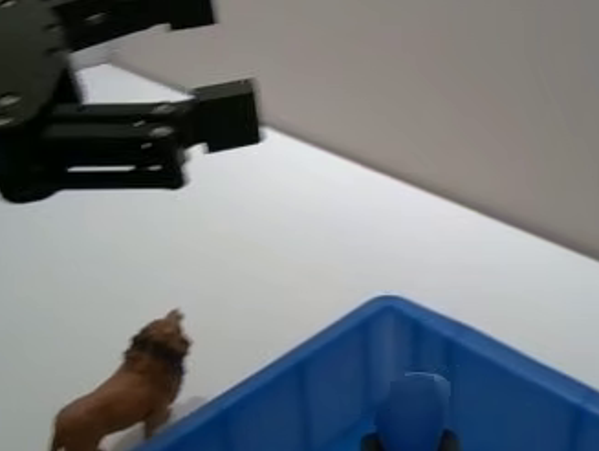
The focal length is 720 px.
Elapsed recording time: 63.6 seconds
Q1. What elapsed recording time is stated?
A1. 63.6 seconds

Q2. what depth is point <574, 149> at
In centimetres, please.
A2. Approx. 53.0cm

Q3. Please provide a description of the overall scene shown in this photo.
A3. The photo shows a white surface with a brown toy lion standing beside a blue open-topped box, inside which a rounded blue object with dark parts is partly visible. Black gripper parts extend into the upper left, and a plain greyish wall rises behind the surface.

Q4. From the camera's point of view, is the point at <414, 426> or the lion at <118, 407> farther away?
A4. The lion

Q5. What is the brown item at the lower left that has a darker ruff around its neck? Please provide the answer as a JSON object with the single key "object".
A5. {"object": "toy lion"}

